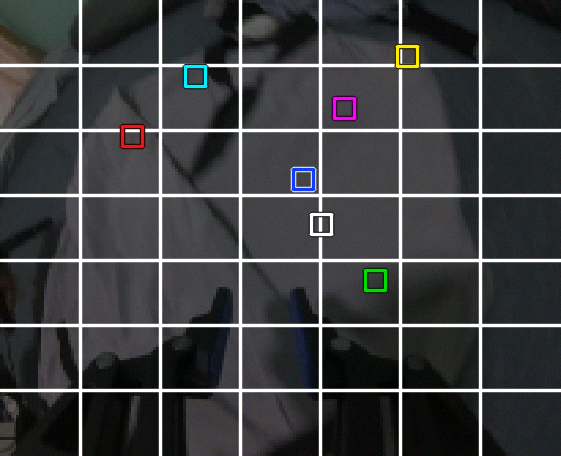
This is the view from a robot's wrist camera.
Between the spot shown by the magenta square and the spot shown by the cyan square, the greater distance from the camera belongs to the spot shown by the cyan square.
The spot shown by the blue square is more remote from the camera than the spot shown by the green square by 0.037 m.
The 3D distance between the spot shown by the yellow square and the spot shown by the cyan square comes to 0.282 m.
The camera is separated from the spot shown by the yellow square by 0.202 m.
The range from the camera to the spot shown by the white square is 0.177 m.
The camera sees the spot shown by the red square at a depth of 0.268 m.
